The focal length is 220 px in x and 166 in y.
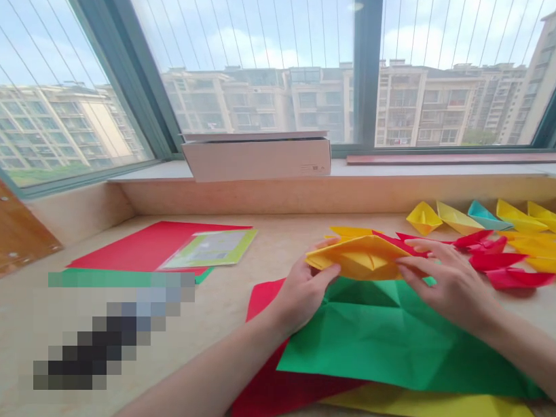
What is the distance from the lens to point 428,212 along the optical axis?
0.512 meters

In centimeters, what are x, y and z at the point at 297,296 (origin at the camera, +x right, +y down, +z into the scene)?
(2.5, 13.4, 26.8)

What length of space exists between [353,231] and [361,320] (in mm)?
233

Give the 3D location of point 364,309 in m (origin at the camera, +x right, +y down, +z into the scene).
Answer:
(0.125, 0.193, 0.309)

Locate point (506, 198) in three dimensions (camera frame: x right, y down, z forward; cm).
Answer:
(67.6, -3.3, 48.2)

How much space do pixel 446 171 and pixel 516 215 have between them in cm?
24.2

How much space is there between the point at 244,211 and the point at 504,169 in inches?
32.81

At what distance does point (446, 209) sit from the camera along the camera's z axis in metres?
0.499

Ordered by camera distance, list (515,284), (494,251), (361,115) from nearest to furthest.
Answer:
(515,284) < (494,251) < (361,115)

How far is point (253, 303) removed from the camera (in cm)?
37.6

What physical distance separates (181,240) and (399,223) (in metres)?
0.572

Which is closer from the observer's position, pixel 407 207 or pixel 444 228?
pixel 444 228

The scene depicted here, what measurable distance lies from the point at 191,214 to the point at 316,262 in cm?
58.7

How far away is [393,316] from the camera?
0.947ft

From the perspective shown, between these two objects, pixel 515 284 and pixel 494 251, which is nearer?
pixel 515 284

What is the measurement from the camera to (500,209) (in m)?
0.460

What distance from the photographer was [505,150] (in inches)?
23.74

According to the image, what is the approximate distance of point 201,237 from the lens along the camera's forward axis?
25.30 inches

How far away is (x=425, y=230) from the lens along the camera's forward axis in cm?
46.4

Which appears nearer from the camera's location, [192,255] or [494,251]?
[494,251]

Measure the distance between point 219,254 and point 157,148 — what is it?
66.7 centimetres

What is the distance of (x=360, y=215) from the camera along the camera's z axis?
0.631 meters

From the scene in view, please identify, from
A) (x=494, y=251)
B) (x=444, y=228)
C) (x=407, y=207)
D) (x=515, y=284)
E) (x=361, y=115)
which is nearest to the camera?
(x=515, y=284)
